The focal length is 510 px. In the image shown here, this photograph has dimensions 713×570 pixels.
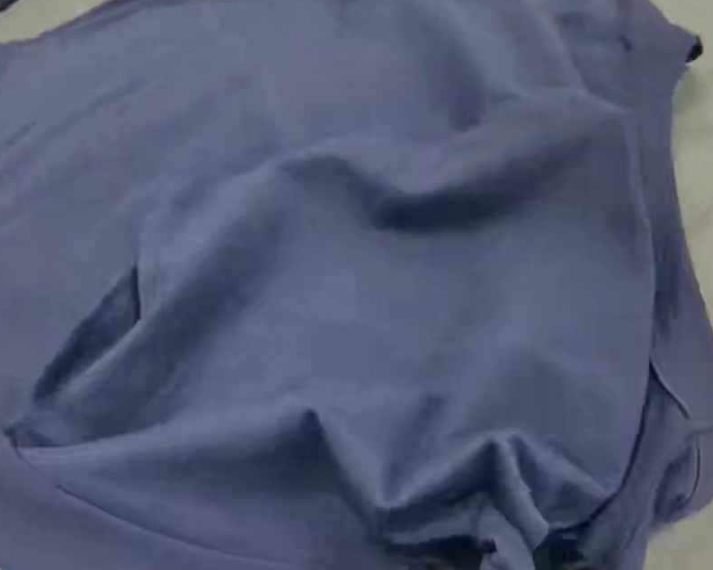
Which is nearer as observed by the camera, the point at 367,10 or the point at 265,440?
the point at 265,440

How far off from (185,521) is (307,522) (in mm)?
53

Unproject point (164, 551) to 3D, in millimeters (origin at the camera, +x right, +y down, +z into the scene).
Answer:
(-88, 107, 192)

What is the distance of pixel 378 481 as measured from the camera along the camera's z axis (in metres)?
0.178

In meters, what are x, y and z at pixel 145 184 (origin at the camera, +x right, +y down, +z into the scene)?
(-0.134, -0.062, 0.307)

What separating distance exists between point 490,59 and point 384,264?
146mm

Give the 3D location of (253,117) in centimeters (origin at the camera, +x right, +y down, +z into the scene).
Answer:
(-6.8, -10.4, 31.3)

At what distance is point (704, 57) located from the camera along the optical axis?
7.95 inches

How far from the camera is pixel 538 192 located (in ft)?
0.742

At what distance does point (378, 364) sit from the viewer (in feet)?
0.696

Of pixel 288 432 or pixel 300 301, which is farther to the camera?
pixel 300 301

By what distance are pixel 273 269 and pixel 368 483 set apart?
116 millimetres

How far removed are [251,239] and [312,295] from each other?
1.75 inches

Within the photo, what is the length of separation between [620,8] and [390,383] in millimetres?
262

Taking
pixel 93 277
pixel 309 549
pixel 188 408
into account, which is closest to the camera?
pixel 309 549

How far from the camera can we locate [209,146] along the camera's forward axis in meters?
0.309

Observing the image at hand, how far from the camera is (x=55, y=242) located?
303mm

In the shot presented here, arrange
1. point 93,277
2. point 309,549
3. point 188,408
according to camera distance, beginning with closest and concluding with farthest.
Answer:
point 309,549
point 188,408
point 93,277

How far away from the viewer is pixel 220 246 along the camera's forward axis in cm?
25.0

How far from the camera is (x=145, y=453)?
0.206 m

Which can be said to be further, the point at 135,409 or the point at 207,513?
the point at 135,409

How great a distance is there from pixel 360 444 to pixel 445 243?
10.1cm

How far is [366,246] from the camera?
0.246 meters
